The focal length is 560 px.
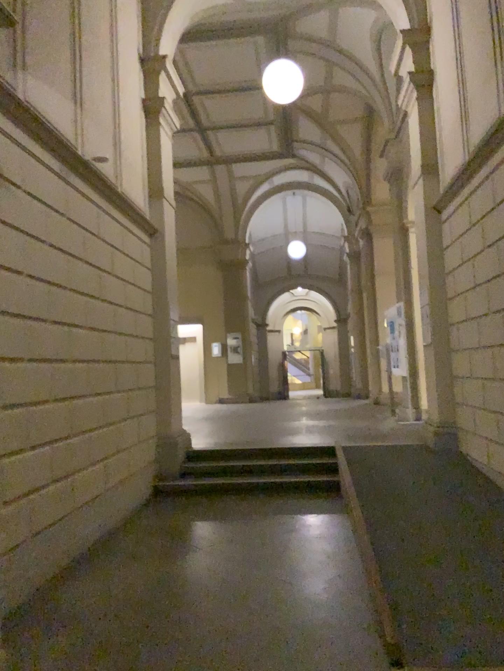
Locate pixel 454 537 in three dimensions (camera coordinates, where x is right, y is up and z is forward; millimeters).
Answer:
(1334, -1375, 3680)

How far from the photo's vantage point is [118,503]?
4.99m

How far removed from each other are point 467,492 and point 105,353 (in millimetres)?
3203

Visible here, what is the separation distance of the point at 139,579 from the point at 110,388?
1.87 meters

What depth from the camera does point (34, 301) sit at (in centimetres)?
367

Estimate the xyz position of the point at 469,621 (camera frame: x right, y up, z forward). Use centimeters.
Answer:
(106, -143, 272)

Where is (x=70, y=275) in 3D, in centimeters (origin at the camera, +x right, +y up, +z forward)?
(-136, 40, 425)

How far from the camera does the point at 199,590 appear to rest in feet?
11.0

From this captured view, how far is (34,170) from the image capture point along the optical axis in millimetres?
3742

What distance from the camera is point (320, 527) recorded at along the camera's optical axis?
4461 mm

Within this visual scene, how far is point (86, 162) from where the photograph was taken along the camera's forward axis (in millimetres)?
4730

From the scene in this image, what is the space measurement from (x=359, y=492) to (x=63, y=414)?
250 cm

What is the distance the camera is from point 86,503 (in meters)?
4.37

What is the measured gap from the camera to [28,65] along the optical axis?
3.91 meters

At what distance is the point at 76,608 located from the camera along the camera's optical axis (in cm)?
317

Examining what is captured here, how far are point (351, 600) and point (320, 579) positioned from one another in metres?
0.33

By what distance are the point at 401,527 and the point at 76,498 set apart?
93.3 inches
